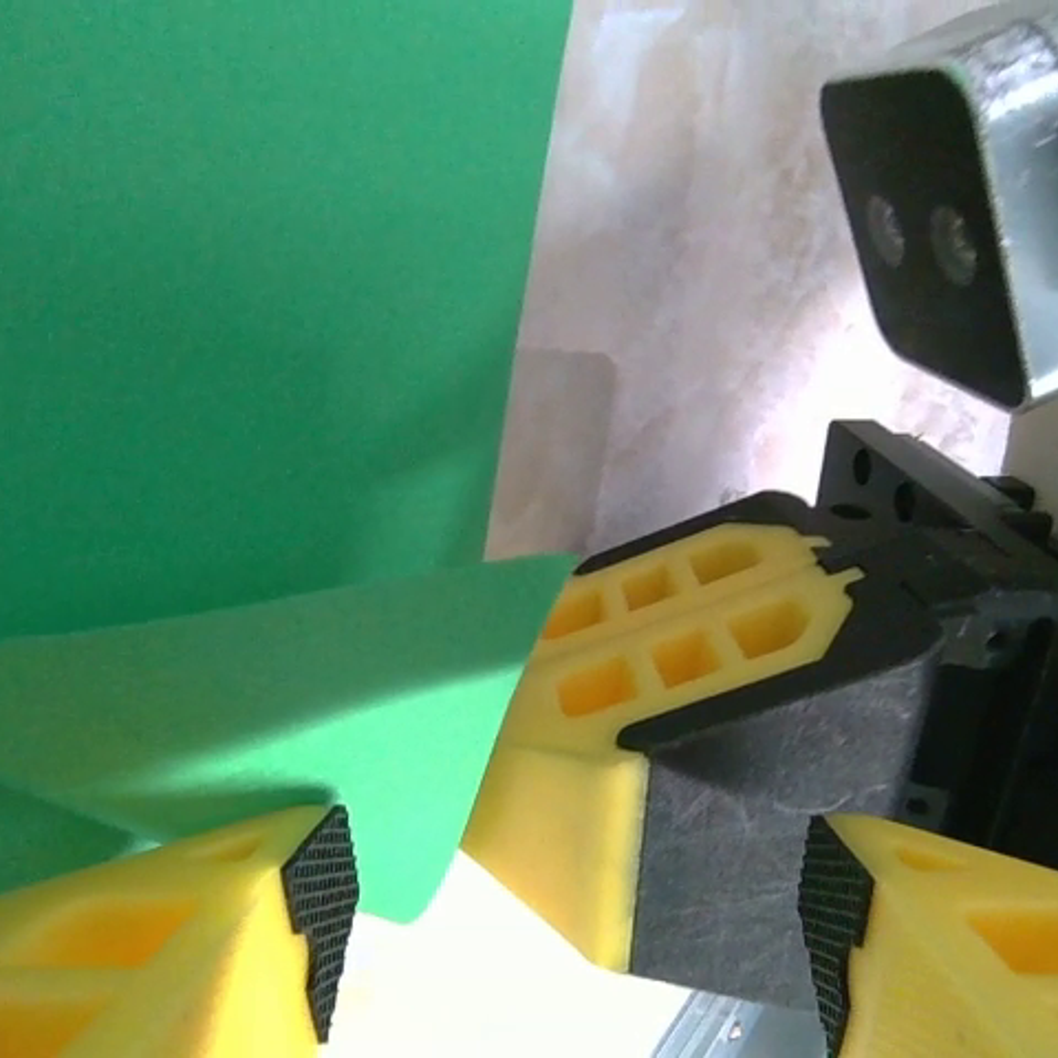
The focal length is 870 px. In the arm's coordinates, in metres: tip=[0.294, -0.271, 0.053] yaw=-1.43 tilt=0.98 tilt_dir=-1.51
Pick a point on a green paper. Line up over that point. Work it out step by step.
Green paper: pixel (353, 695)
Where the gripper would land: (332, 717)
Offset right in the image ≈ -0.010 m (measured parallel to the ground, though from here the point appears right of the landing spot)
Offset up in the image ≈ 0.020 m
Image right, in the arm's axes = (cos(yaw), sin(yaw)) = (cos(-1.43), sin(-1.43)) = (0.140, -0.990)
Image up, in the arm's axes = (-sin(yaw), cos(yaw)) = (0.990, 0.140)
Move = offset right × image right + offset up × image up = -0.010 × (0.140, -0.990) + 0.020 × (0.990, 0.140) = (0.018, 0.013) m
New position = tip + move = (0.294, -0.271) + (0.018, 0.013) = (0.312, -0.258) m
Distance to move = √(0.018² + 0.013²) = 0.022 m
Lined up already (within 0.02 m)? 0.022 ≥ 0.02, so no
